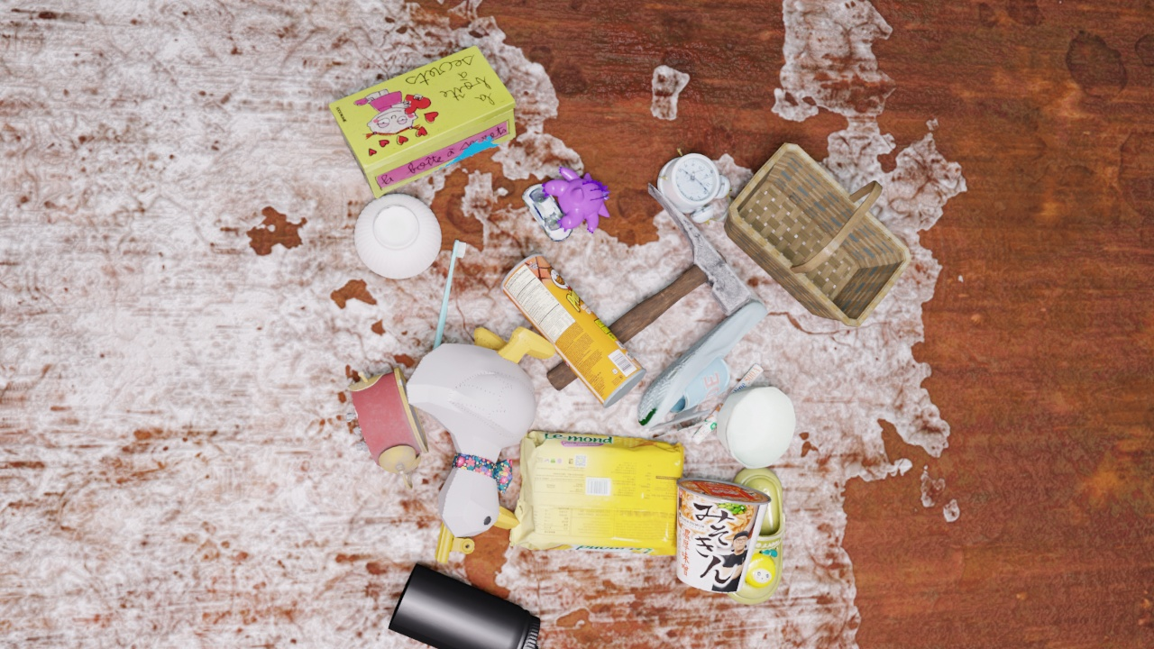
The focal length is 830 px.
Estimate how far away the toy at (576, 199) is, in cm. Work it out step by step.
Opposite edges: (544, 191), (608, 191)
True size across the line of sight ≈ 9.0 cm
Size in the image = 608 - 544 = 64 px
Distance = focal length × true size / size in the image = 830 × 9.0 / 64 = 116.7 cm
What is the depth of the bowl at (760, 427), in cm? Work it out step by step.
Opposite edges: (755, 386), (755, 468)
True size across the line of sight ≈ 11.5 cm
Size in the image = 468 - 386 = 82 px
Distance = focal length × true size / size in the image = 830 × 11.5 / 82 = 116.4 cm
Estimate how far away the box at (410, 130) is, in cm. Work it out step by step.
Opposite edges: (351, 151), (504, 85)
True size across the line of sight ≈ 22.5 cm
Size in the image = √((504 - 351)² + (151 - 85)²) = 167 px
Distance = focal length × true size / size in the image = 830 × 22.5 / 167 = 111.8 cm
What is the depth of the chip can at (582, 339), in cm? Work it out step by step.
Opposite edges: (515, 264), (626, 393)
True size across the line of sight ≈ 22.6 cm
Size in the image = √((626 - 515)² + (393 - 264)²) = 170 px
Distance = focal length × true size / size in the image = 830 × 22.6 / 170 = 110.3 cm
